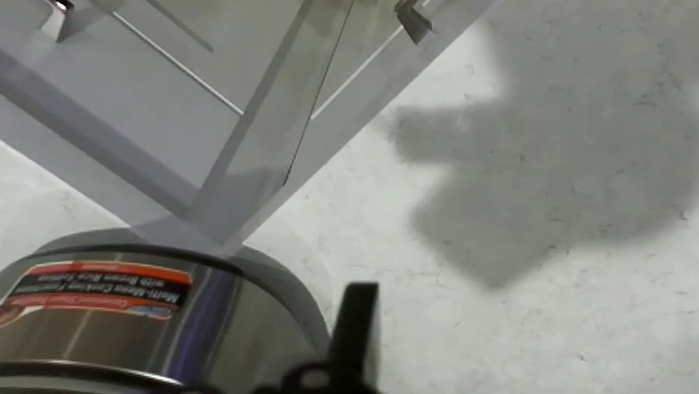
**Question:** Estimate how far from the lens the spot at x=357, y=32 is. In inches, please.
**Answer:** approx. 33.9 inches

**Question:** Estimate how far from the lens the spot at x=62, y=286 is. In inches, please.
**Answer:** approx. 16.3 inches

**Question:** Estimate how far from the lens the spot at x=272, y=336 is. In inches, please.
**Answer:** approx. 16.8 inches

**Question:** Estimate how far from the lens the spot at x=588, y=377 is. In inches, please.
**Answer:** approx. 20.4 inches

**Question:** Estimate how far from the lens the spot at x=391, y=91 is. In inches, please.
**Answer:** approx. 16.7 inches

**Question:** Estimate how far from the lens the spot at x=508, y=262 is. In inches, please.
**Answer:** approx. 18.4 inches

